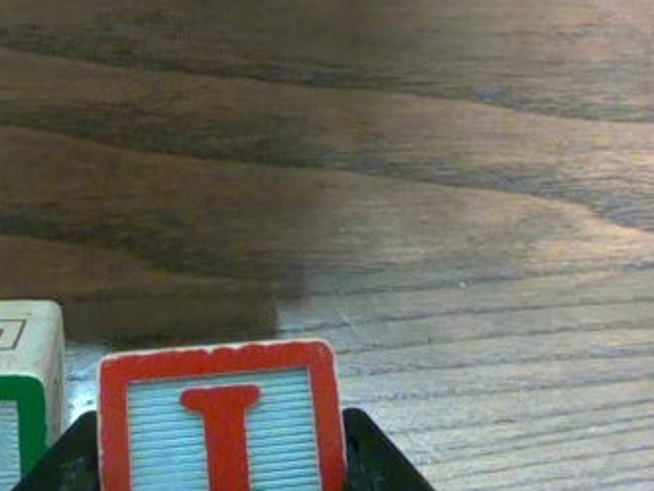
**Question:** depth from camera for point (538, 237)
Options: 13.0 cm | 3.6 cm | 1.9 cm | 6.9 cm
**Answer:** 13.0 cm

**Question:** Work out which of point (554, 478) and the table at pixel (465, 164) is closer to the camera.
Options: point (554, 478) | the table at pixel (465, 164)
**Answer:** the table at pixel (465, 164)

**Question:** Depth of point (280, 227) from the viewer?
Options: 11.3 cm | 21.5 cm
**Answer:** 11.3 cm

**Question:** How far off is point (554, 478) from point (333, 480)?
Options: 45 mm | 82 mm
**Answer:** 82 mm

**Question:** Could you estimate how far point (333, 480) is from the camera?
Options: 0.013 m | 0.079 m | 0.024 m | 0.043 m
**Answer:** 0.079 m

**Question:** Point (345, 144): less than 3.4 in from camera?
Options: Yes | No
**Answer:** No

